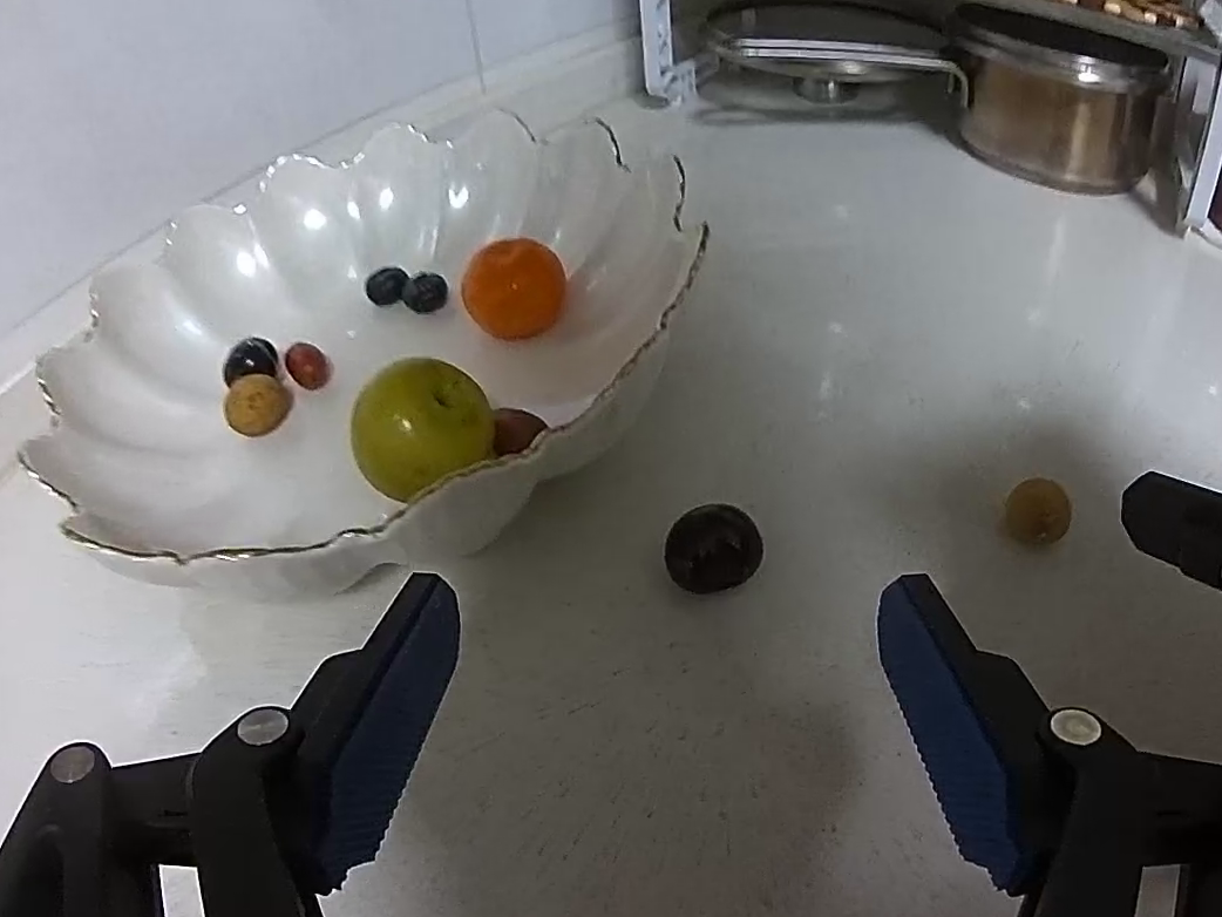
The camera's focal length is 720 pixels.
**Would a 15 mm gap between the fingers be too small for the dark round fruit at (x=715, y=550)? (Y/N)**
Y

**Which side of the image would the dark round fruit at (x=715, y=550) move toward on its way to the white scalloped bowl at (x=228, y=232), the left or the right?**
left

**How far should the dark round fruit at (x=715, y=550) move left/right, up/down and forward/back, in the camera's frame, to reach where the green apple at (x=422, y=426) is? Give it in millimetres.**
left 89; up 35; forward 8

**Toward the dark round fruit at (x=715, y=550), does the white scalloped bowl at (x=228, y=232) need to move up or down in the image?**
down

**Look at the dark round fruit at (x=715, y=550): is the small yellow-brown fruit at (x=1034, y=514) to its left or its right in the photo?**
right

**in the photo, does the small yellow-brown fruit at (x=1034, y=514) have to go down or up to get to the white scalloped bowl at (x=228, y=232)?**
up

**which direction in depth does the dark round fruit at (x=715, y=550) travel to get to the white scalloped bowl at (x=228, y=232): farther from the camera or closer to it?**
farther

